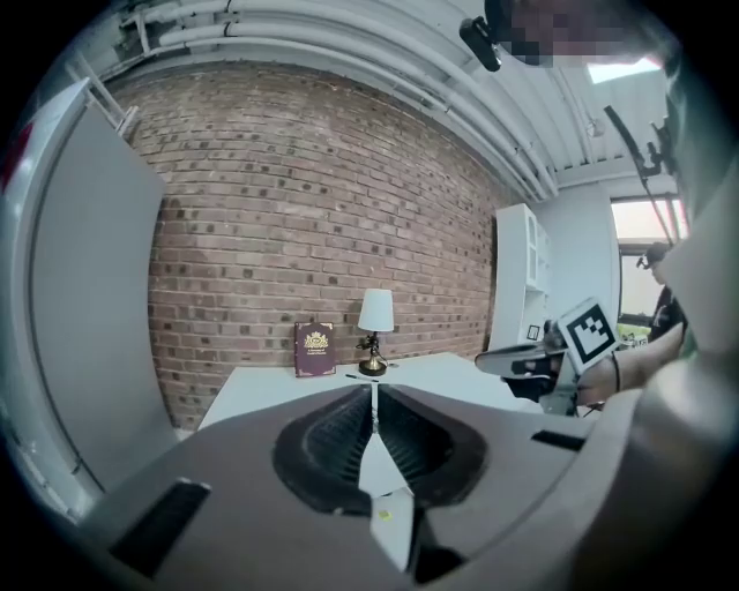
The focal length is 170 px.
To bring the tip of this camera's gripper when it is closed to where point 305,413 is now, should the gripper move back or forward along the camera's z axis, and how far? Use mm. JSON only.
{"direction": "back", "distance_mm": 46}

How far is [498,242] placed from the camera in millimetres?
1231

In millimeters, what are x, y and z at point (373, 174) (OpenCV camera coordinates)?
(17, -645, 819)

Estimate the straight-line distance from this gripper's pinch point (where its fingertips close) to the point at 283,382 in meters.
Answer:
0.639

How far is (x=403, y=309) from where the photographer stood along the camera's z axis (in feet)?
3.113

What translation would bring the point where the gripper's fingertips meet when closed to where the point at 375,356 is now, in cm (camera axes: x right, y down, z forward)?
(1.7, 22.4, 65.2)

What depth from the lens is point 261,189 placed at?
61.0 cm

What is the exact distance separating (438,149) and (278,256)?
131.5 cm

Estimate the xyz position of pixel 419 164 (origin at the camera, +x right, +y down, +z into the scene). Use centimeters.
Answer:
(31.8, -84.6, 94.2)

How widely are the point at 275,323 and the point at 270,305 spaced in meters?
0.082

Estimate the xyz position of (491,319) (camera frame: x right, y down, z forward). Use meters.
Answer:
(1.072, 0.213, 1.353)

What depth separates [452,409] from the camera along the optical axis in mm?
65

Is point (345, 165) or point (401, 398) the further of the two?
point (345, 165)

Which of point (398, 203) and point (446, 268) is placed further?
point (446, 268)

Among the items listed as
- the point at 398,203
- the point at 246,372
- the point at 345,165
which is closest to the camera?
the point at 246,372

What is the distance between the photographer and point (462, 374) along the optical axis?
2.473 ft

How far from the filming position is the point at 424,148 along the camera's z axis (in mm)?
954

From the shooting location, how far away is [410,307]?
3.177 feet

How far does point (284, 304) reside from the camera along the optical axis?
27.34 inches

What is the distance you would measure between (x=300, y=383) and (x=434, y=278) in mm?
907

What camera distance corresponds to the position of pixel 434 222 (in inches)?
39.73

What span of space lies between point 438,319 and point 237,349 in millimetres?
1099

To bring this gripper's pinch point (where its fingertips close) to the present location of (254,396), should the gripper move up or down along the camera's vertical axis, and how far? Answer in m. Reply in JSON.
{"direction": "down", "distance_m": 0.279}

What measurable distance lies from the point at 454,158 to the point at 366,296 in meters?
1.321

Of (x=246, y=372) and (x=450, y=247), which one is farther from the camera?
(x=450, y=247)

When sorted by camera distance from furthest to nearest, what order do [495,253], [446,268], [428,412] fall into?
[495,253] → [446,268] → [428,412]

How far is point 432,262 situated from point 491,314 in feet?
2.776
